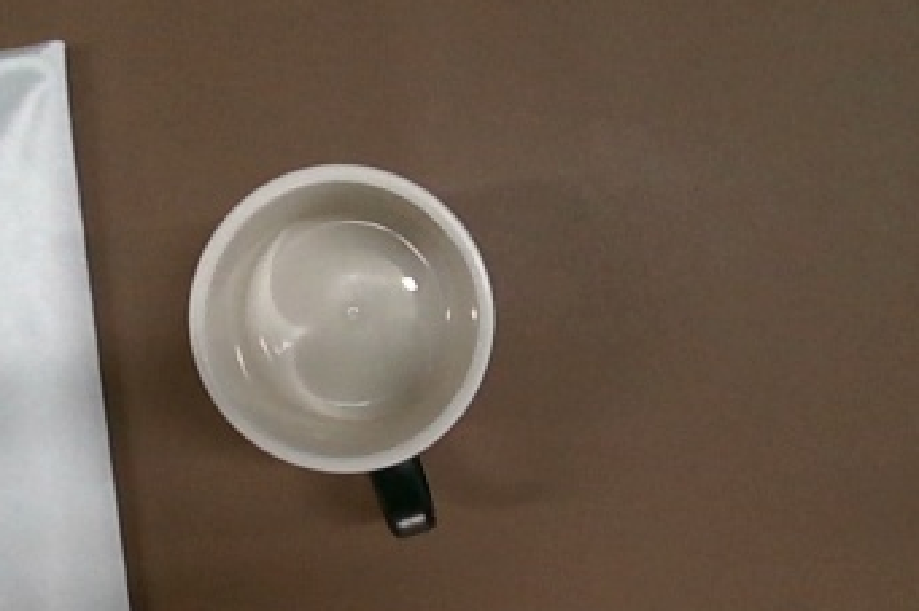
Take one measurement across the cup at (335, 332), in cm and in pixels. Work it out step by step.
True span ≈ 10.5 cm
Opposite edges: (291, 464), (390, 173)
Span in the image = √((390 - 291)² + (464 - 173)²) = 307 px
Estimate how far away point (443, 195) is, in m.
0.406
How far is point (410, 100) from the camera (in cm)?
40.1
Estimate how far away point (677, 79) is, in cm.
39.8
